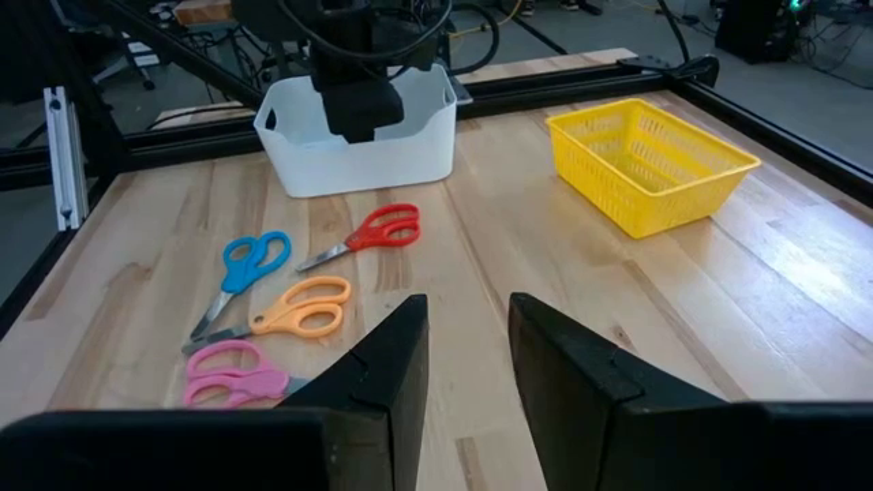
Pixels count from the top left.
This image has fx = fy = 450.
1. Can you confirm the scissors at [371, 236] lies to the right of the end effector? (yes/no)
No.
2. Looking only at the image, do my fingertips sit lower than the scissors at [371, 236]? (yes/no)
Yes.
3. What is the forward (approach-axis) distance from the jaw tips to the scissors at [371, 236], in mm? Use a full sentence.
The gripper's remaining advance to be level with the scissors at [371, 236] is 277 mm.
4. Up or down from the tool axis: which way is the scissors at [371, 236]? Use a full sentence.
To aim directly at the scissors at [371, 236], the end effector must shift, in its own frame, down.
